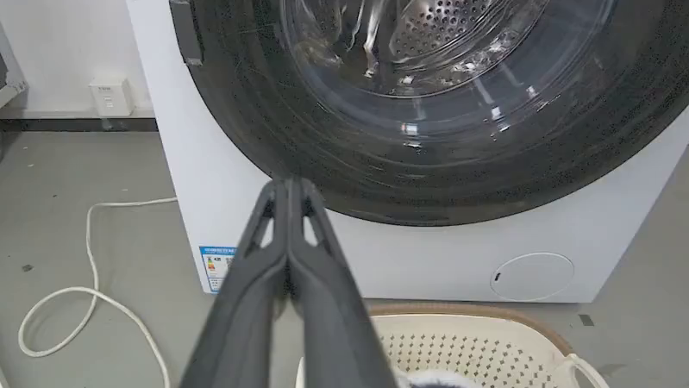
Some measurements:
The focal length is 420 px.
The distance between the lens and pixel x=594, y=213 is 55.9 centimetres.
The distance between the lens and pixel x=14, y=148 is 104.7 centimetres.
The distance between the lens and pixel x=72, y=253 is 76.7 centimetres.
The distance between the lens and pixel x=469, y=112 is 49.3 centimetres.
The distance between the lens and pixel x=381, y=170 is 47.6 centimetres.
The distance between the lens and pixel x=233, y=171 is 50.9 centimetres.
The depth of pixel x=305, y=53 is 43.6 centimetres.
